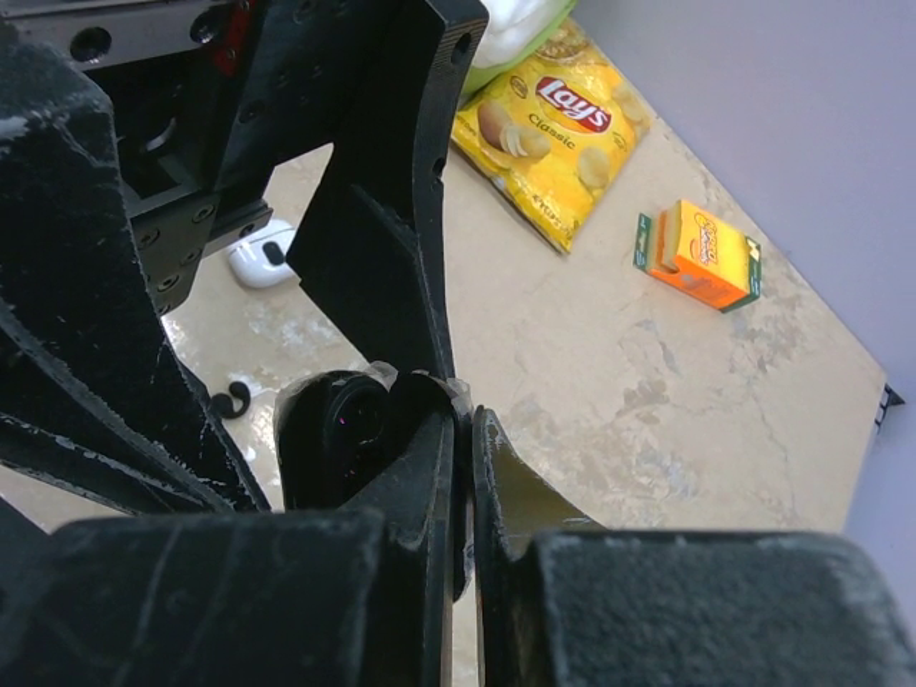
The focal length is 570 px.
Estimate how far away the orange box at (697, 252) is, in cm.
59.5
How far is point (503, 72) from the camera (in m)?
0.540
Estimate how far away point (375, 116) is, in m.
0.137
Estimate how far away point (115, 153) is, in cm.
7.3
